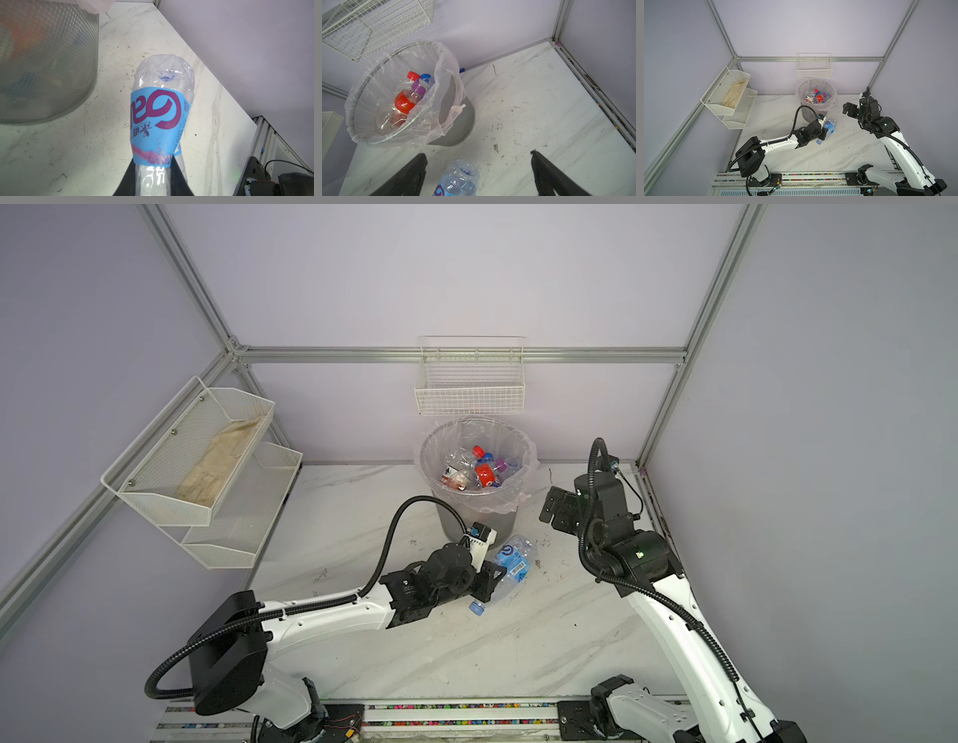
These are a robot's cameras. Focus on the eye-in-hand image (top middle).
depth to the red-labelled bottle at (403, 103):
23.5 cm.
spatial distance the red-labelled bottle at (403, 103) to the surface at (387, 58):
19.0 cm.
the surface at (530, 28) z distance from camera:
50.8 cm.
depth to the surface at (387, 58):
33.0 cm.
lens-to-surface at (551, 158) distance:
32.8 cm.
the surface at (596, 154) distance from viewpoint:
30.2 cm.
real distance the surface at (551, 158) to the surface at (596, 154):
11.3 cm.
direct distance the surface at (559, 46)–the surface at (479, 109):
48.8 cm.
